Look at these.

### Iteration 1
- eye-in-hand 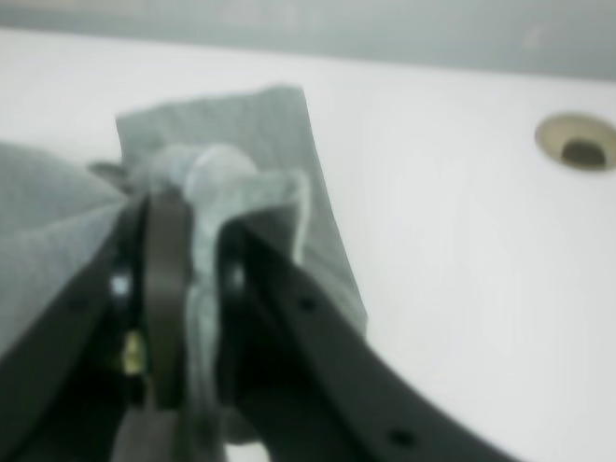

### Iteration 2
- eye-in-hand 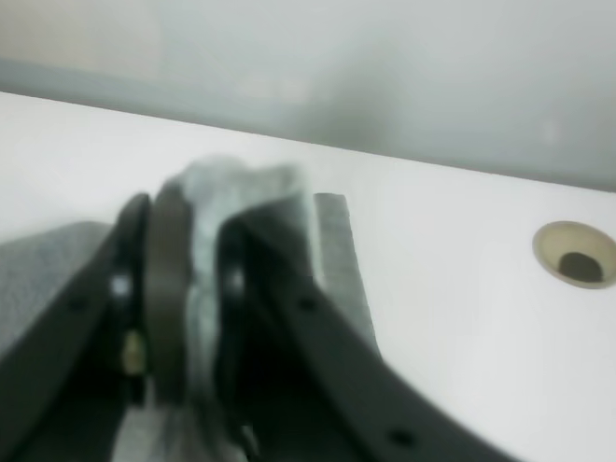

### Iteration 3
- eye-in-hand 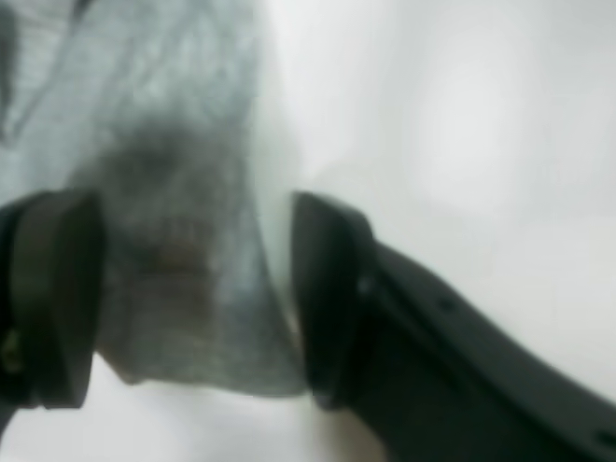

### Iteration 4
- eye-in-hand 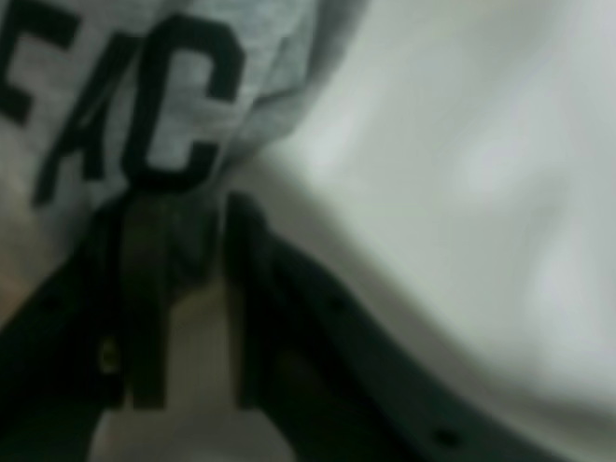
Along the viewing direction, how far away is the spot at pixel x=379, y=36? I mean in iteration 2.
Roughly 52.3 centimeters.
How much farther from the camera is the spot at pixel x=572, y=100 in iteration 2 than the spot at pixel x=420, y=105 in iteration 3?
40.4 centimeters.
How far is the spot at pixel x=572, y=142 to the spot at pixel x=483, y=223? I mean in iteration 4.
Roughly 2.5 centimeters.
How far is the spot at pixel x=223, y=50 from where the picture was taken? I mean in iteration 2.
Roughly 55.1 centimeters.
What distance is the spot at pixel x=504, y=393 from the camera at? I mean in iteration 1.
Roughly 37.1 centimeters.
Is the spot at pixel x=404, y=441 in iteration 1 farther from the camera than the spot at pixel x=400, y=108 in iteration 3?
Nope.
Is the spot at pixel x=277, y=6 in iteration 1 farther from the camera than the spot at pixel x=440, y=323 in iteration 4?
Yep.
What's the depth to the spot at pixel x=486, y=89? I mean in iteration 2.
Roughly 55.2 centimeters.
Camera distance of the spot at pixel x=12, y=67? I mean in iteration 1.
Roughly 49.8 centimeters.
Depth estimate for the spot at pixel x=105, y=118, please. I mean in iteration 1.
Roughly 47.0 centimeters.
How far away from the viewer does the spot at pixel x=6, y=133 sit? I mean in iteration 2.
Roughly 50.3 centimeters.
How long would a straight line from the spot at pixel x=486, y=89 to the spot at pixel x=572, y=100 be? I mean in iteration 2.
Roughly 7.6 centimeters.
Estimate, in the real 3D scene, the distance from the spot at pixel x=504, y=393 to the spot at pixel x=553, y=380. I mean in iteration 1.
Roughly 3.4 centimeters.
